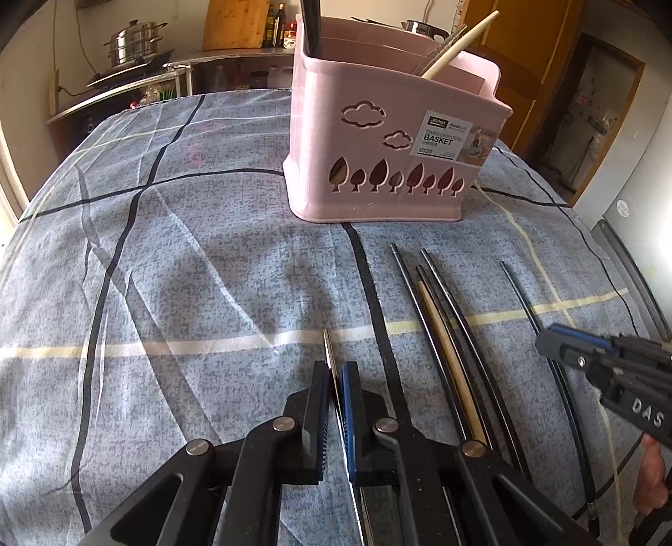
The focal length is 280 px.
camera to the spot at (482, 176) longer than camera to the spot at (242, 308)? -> Yes
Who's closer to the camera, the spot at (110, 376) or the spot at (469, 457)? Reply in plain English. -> The spot at (469, 457), by the look of it.
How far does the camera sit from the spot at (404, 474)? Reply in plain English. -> The depth is 0.056 meters.
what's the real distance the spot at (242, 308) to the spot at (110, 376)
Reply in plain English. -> Around 0.083 meters.
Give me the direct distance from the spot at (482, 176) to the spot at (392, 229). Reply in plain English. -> It comes to 0.189 meters.
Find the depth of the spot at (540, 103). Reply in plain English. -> It's 1.123 meters away.
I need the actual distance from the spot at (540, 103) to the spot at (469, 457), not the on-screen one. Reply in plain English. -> I'd say 1.961 meters.
